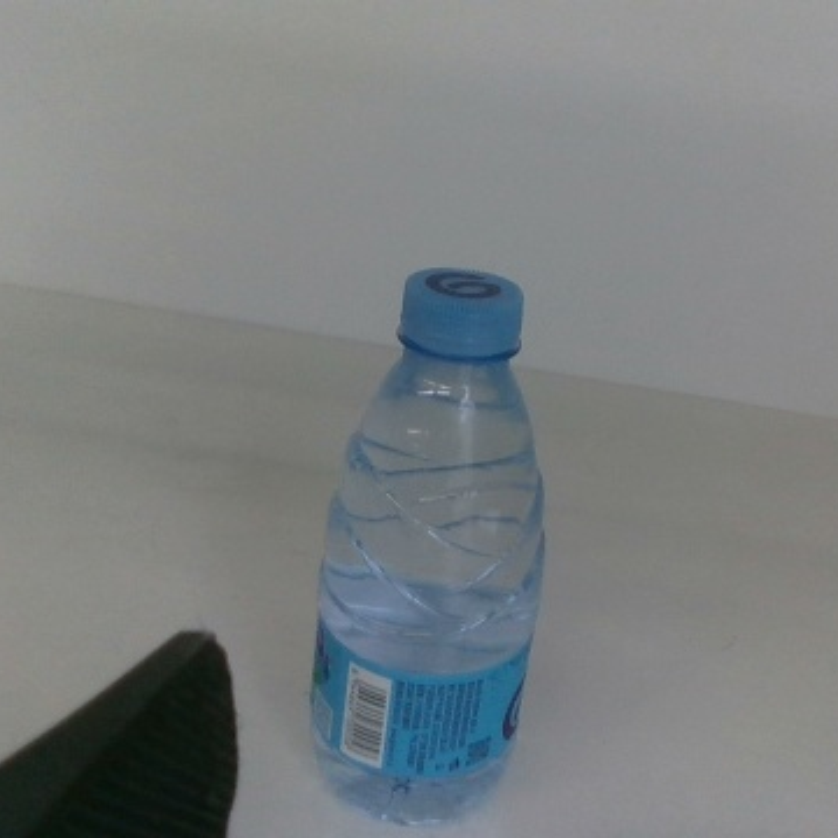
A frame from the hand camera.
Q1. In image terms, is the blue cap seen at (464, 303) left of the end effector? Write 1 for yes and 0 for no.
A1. 1

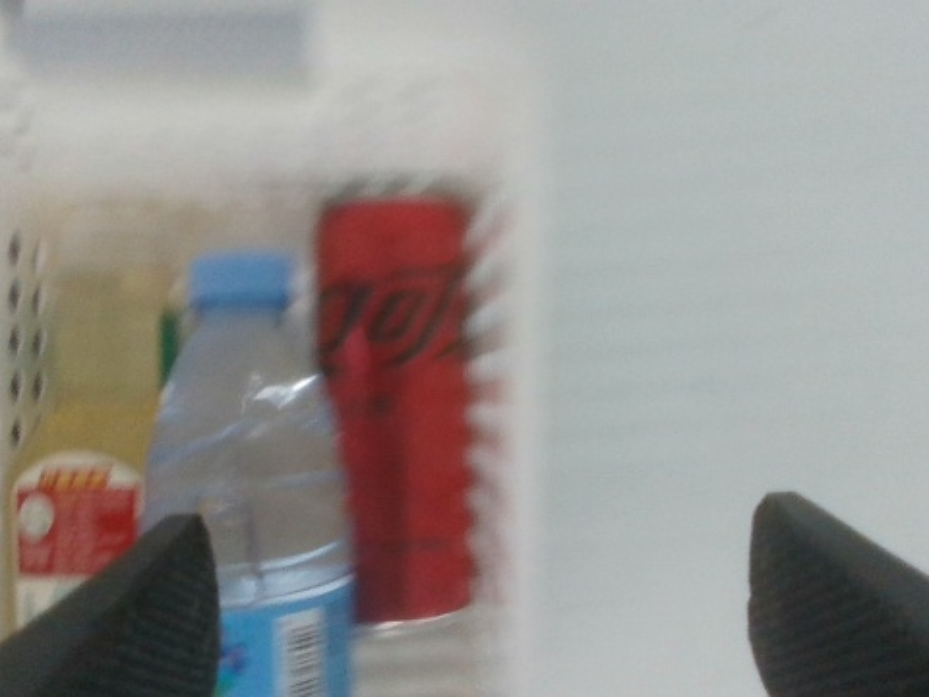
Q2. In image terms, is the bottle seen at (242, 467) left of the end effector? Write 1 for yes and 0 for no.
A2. 1

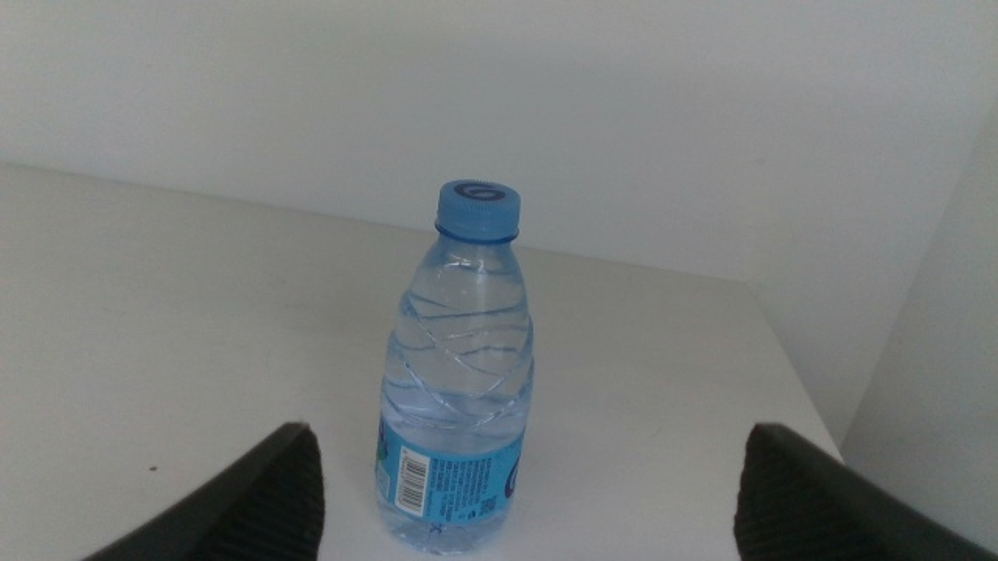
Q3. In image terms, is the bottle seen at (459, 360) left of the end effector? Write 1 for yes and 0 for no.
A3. 1

